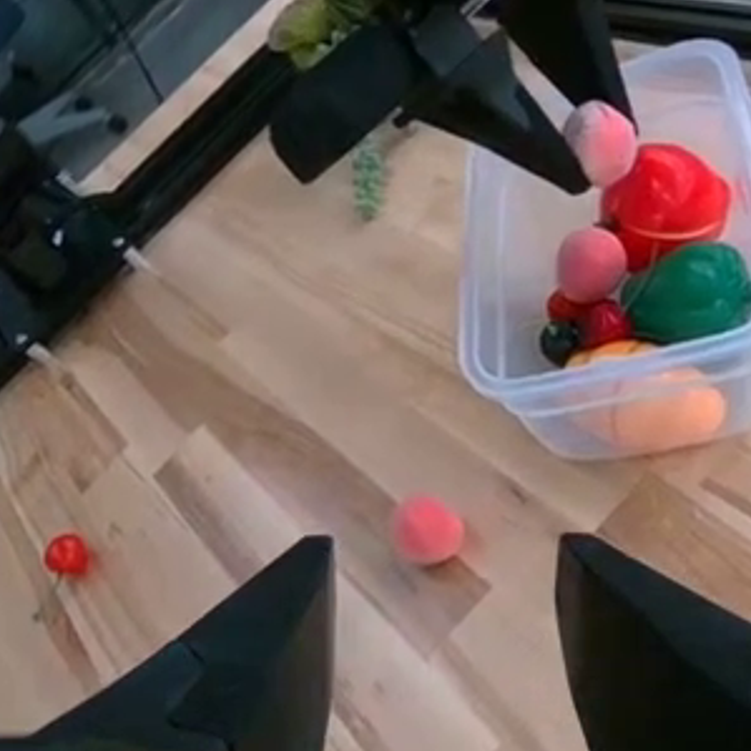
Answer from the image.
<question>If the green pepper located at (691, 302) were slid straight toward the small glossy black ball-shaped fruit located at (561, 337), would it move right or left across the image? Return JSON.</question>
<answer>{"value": "left"}</answer>
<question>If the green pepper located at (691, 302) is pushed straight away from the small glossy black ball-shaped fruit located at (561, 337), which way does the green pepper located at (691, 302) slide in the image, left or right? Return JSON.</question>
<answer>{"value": "right"}</answer>
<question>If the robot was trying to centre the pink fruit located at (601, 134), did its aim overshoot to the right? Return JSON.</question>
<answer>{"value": "no"}</answer>
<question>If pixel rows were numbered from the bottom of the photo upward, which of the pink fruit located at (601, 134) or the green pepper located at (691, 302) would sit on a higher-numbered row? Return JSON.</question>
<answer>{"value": "the pink fruit"}</answer>
